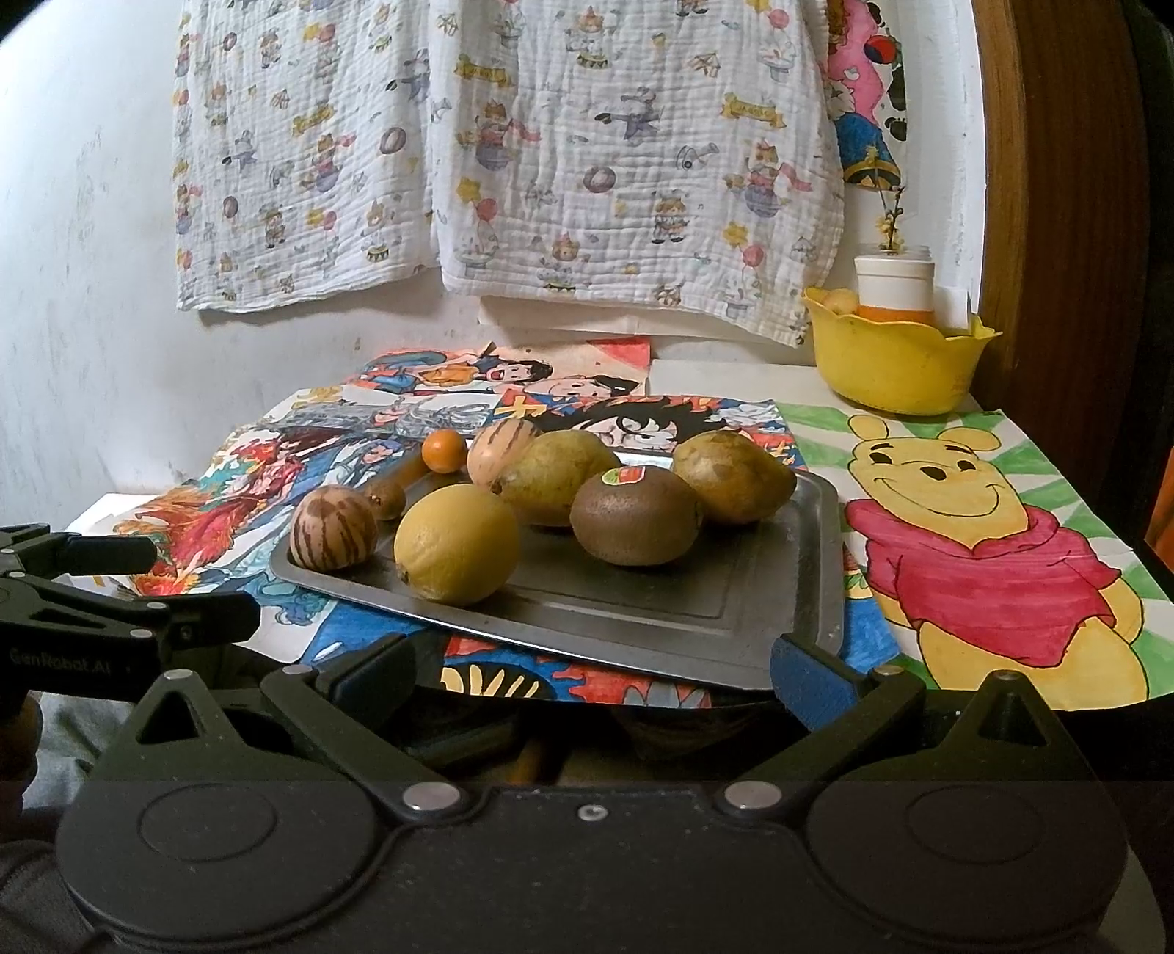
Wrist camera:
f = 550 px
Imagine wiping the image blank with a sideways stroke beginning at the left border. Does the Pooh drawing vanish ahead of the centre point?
no
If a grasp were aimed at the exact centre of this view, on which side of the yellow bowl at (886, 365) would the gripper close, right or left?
left
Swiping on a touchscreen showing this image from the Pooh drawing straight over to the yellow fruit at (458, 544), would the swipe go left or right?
left
